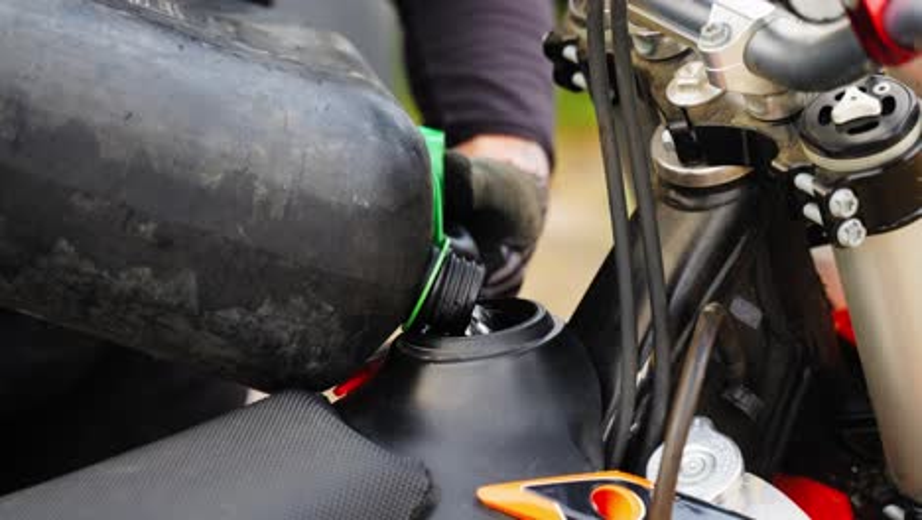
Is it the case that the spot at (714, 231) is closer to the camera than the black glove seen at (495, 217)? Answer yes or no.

yes

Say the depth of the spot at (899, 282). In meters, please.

roughly 0.946 meters

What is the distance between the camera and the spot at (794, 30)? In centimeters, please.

roughly 88.1 centimeters

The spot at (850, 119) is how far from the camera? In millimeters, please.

roughly 921 millimeters

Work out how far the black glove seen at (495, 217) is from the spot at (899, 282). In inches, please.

roughly 12.8 inches

